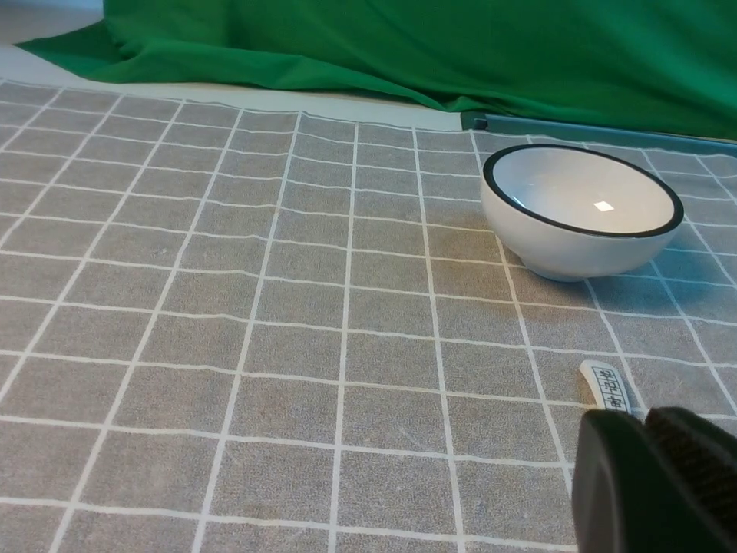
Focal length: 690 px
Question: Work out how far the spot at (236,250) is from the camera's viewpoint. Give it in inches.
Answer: 16.4

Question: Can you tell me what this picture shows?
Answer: A white bowl with a dark rim sits on a grey checked cloth, with a small white object with printed characters partly hidden behind a dark gripper and a green cloth in the background.

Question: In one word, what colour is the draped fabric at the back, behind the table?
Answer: Green

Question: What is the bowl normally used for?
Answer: Holding or serving food

